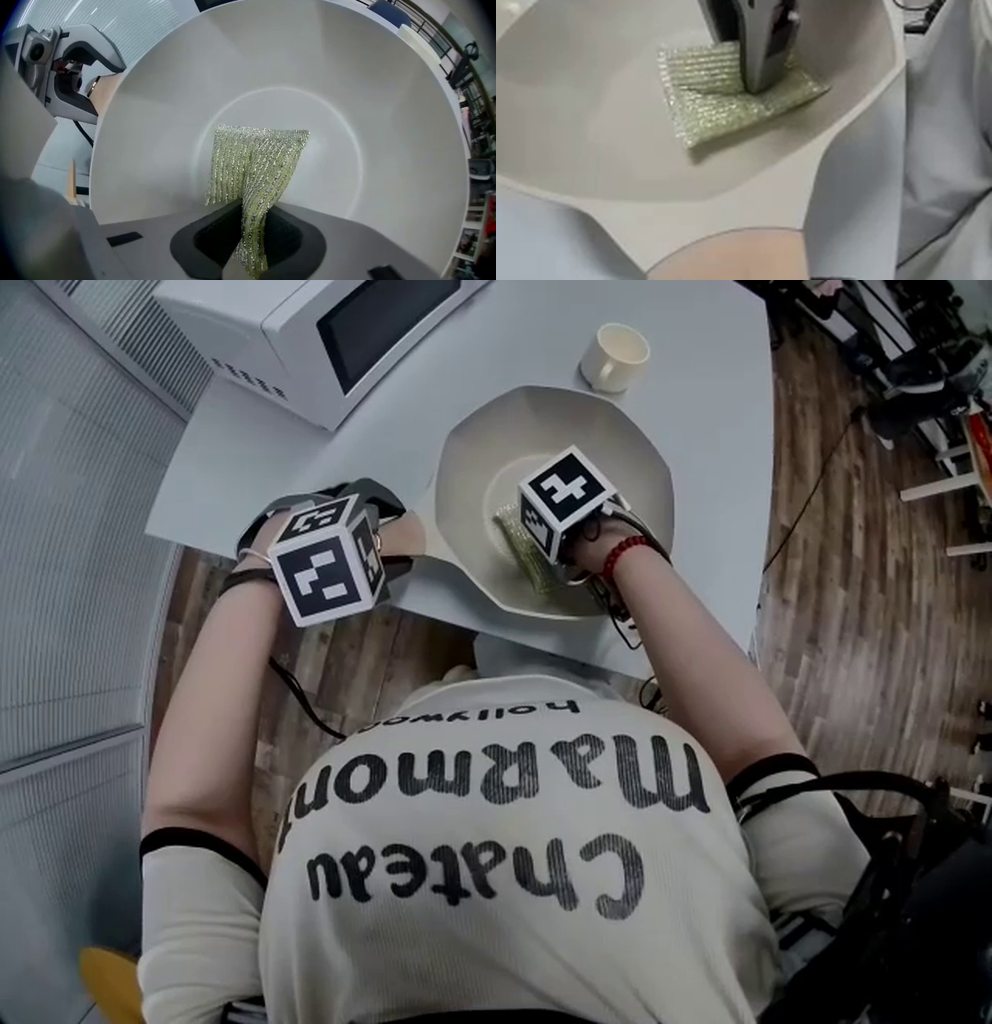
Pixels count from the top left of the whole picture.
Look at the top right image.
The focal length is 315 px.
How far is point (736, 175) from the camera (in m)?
0.225
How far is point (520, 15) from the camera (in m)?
0.253
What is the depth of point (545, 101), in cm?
25.7
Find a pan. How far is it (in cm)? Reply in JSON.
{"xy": [568, 96], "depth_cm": 28.0}
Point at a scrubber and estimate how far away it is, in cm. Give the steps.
Position in the image: (709, 108)
Edges: (727, 43), (756, 124)
Size in the image = √((756 − 727)² + (124 − 43)²) = 86 px
Actual size ≈ 6.8 cm
Distance from the camera = focal length × actual size / size in the image = 315 × 6.8 / 86 = 24.9 cm
